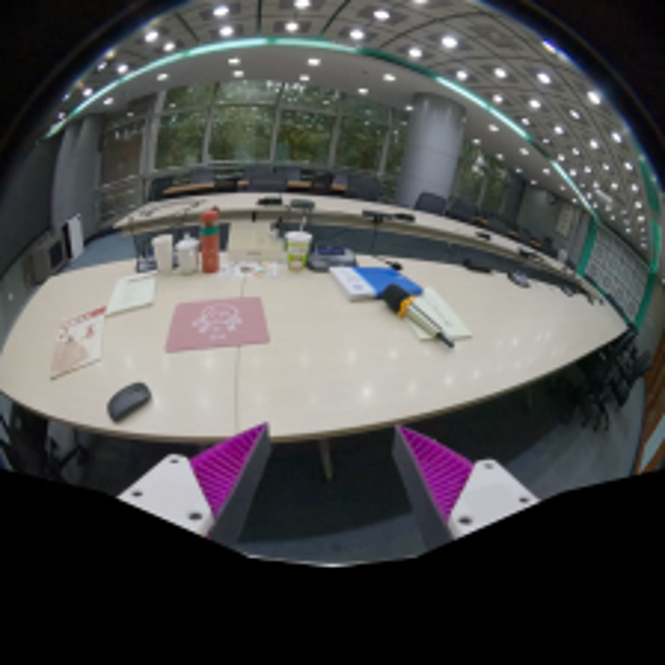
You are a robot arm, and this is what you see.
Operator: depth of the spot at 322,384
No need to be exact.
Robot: 0.5 m
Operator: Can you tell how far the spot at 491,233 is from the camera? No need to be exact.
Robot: 3.3 m
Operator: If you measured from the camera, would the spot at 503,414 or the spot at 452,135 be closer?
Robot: the spot at 503,414
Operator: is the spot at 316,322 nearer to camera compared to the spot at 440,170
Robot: yep
